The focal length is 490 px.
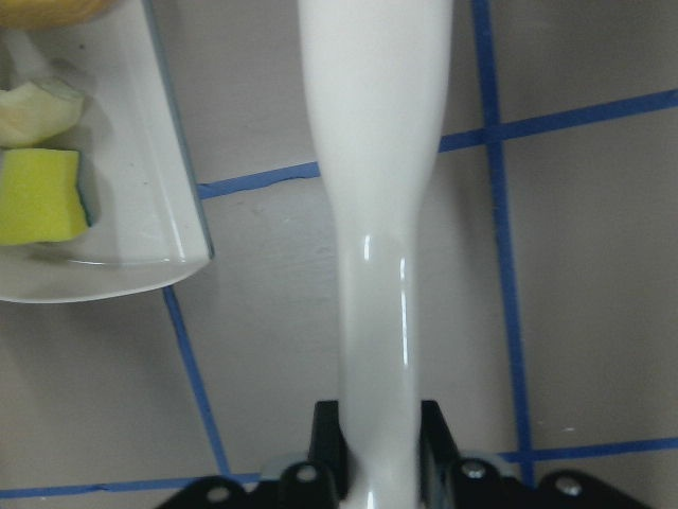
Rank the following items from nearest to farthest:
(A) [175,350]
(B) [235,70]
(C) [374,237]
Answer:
(C) [374,237]
(B) [235,70]
(A) [175,350]

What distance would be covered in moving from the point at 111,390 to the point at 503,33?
1.247 feet

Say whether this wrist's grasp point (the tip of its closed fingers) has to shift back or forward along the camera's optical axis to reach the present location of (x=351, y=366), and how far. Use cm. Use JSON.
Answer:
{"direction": "back", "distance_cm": 2.0}

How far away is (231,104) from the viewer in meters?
0.309

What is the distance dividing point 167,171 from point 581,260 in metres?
0.276

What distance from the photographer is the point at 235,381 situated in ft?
1.231

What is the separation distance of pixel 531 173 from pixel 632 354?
0.143m

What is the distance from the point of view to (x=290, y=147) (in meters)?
0.314

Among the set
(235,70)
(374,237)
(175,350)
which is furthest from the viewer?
(175,350)

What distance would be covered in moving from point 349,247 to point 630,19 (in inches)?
9.51

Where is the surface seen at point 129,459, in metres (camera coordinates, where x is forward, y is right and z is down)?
(0.413, -0.177, 0.172)

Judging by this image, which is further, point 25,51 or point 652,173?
point 25,51

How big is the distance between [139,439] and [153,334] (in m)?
0.101

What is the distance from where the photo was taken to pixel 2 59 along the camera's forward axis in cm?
32.2

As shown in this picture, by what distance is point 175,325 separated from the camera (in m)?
0.368

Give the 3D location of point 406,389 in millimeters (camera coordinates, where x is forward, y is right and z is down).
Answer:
(138, 19, 38)

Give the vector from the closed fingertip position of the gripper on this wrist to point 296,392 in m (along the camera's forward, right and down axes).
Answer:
(0.211, -0.046, 0.046)

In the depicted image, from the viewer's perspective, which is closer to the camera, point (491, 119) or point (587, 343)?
point (491, 119)

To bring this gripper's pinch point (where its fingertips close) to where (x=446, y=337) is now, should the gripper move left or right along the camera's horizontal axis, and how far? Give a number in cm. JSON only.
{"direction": "right", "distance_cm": 6.1}

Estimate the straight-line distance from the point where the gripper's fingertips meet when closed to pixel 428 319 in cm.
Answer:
18.6

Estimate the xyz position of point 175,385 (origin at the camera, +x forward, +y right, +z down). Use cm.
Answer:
(38.4, -12.9, 10.1)

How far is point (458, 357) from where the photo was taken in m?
0.345

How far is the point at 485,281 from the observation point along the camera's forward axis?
32.5 cm

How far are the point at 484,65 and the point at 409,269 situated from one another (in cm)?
19.8

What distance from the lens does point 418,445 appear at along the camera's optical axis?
0.465 feet

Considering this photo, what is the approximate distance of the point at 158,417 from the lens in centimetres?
39.6
